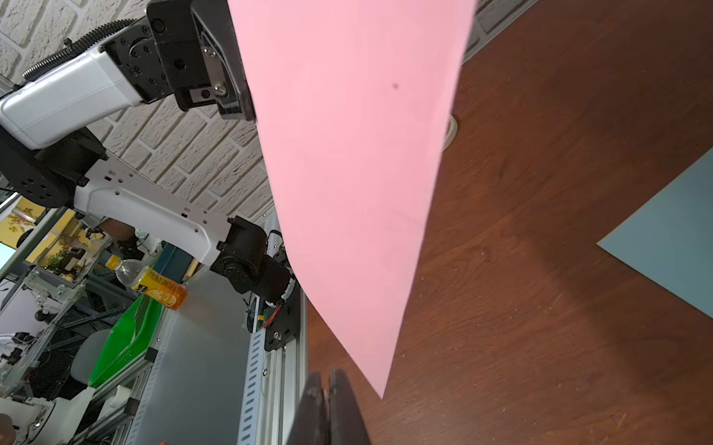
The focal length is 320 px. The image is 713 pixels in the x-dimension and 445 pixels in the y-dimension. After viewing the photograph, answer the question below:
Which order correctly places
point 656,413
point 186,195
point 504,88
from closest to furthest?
point 656,413 < point 504,88 < point 186,195

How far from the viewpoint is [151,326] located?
3.290 ft

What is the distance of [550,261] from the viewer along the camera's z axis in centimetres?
31.6

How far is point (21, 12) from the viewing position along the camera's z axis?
515mm

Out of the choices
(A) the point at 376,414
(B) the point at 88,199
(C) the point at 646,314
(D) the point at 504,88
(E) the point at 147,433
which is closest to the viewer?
(C) the point at 646,314

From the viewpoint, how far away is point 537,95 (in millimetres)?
434

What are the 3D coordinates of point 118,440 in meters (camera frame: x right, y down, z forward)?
(-0.494, 0.422, 0.651)

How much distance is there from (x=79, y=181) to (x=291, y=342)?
1.131ft

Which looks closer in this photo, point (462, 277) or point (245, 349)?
point (462, 277)

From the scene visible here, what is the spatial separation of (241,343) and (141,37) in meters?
0.468

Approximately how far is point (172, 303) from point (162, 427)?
0.305 meters

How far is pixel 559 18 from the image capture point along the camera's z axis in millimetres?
485

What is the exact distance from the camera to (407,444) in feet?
1.018

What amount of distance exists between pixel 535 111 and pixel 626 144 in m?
0.115

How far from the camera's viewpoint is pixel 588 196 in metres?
0.326

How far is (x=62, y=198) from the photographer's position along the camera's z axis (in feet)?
1.220

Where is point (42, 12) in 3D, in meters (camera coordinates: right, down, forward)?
(-0.566, -0.354, 0.519)

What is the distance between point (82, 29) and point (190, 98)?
1.853 feet

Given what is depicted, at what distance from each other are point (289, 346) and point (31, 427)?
0.750 m

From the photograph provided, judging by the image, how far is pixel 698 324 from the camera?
23.7 centimetres

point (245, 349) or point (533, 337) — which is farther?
point (245, 349)

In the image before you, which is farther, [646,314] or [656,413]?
[646,314]

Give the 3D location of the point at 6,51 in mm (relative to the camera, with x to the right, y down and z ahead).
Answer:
(-669, -305, 546)
